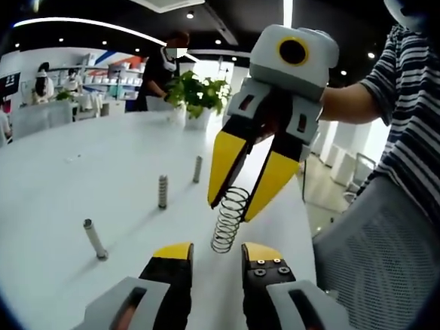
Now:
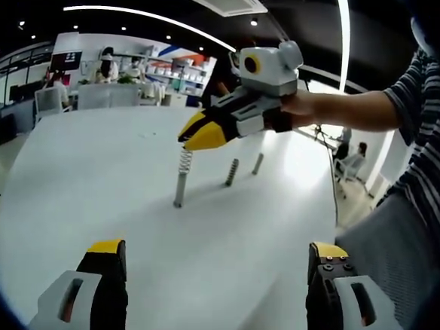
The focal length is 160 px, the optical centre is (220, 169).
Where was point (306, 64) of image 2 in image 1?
[246, 51]
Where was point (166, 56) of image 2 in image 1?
[102, 63]
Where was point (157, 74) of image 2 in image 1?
[94, 83]
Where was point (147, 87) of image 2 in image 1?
[84, 99]
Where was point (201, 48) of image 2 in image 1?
[137, 49]
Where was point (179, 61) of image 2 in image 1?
[115, 66]
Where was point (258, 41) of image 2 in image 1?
[193, 34]
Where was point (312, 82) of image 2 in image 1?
hidden
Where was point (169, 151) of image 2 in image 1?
[92, 176]
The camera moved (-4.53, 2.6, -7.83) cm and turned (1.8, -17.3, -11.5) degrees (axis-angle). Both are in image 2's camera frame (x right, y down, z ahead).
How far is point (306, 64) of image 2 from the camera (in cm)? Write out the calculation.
Match in image 1: (246, 51)
Lens distortion: too large to triangulate
Depth by eye ≈ 381.0 cm
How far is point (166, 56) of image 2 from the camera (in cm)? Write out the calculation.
Match in image 1: (102, 63)
Lens distortion: too large to triangulate
Depth by eye ≈ 421.8 cm
